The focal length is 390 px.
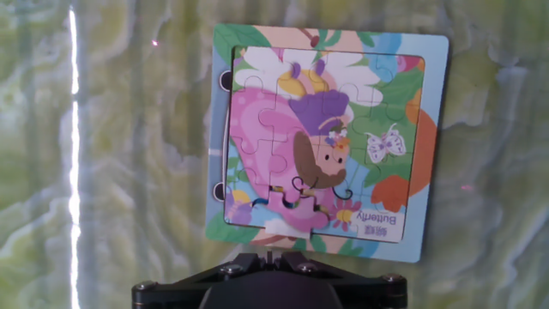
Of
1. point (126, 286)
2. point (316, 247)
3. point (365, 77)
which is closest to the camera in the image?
point (365, 77)

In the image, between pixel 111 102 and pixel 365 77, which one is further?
pixel 111 102

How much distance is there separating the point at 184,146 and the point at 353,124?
0.387 ft

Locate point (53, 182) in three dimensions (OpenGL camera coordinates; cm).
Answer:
(-16.4, -2.3, -28.5)

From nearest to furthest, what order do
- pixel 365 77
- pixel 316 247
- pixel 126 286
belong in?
pixel 365 77 → pixel 316 247 → pixel 126 286

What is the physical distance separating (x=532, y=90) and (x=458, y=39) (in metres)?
0.057

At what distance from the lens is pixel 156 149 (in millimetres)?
274

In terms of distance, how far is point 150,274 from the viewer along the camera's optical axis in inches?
11.37

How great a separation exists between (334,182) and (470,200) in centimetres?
9.0

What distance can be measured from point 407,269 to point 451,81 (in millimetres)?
131

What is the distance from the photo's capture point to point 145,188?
279 mm

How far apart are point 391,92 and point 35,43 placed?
0.805 feet

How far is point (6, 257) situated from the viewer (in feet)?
0.979

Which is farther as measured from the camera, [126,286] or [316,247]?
[126,286]

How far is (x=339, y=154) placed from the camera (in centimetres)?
25.7

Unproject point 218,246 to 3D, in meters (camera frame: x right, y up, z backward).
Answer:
(-0.043, -0.069, -0.281)

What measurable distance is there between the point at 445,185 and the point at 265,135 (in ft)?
0.409

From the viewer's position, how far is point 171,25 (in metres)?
0.260

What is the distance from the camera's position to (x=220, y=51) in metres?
0.255

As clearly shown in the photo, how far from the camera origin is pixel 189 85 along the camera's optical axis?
0.870 ft

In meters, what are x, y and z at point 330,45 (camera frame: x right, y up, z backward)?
(0.034, 0.067, -0.247)

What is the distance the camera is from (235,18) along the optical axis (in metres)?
0.256

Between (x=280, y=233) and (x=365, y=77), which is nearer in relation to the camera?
(x=365, y=77)
